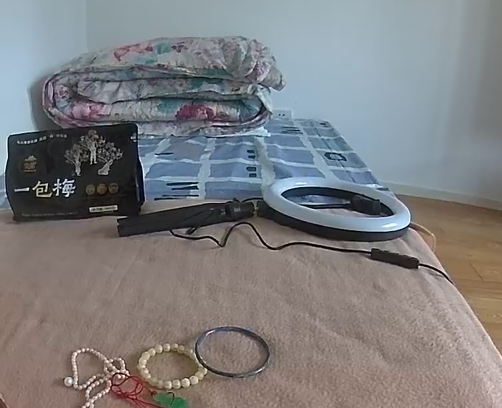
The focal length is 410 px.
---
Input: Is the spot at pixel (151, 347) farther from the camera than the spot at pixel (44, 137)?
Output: no
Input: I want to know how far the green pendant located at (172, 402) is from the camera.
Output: 29.7 cm
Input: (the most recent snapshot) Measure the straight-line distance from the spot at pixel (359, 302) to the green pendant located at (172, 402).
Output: 24.5 cm
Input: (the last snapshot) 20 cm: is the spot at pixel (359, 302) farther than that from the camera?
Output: yes
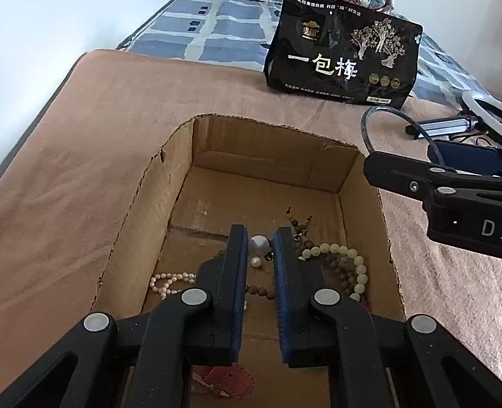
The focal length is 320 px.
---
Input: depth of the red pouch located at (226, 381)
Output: 14.3 cm
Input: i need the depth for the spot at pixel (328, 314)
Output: 7.6 cm
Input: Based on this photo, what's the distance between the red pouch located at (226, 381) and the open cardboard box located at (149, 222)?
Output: 12.9 cm
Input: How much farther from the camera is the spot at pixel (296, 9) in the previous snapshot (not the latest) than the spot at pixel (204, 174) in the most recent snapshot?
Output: 127.8 cm
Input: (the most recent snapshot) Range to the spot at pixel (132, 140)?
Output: 32.9 cm
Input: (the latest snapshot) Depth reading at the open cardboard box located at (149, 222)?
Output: 22.6 cm
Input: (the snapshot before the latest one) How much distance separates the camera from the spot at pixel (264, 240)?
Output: 58.7 cm
